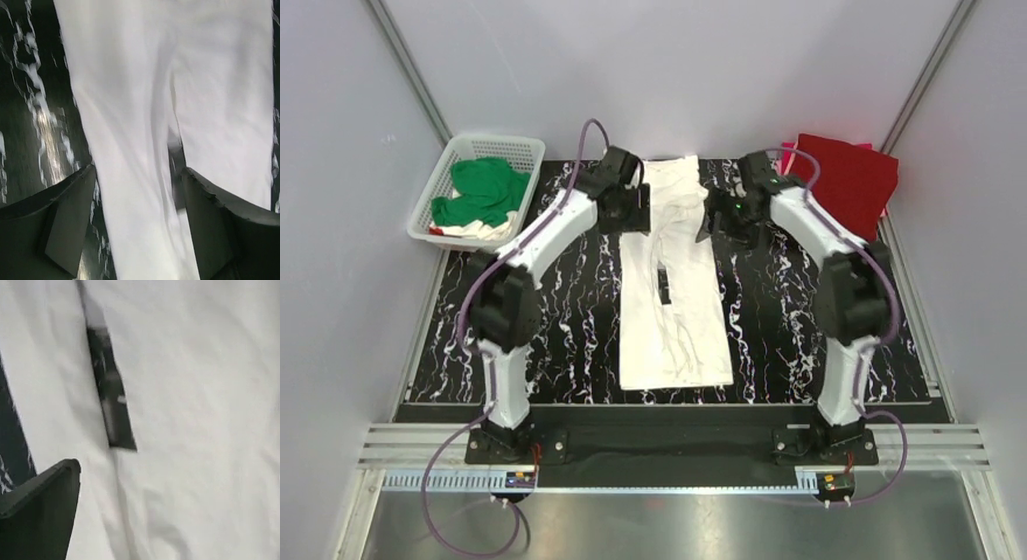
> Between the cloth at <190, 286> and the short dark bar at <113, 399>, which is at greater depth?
The short dark bar
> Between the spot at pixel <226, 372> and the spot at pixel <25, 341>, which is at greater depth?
The spot at pixel <25, 341>
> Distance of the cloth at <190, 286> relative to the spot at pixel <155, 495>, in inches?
6.7 in
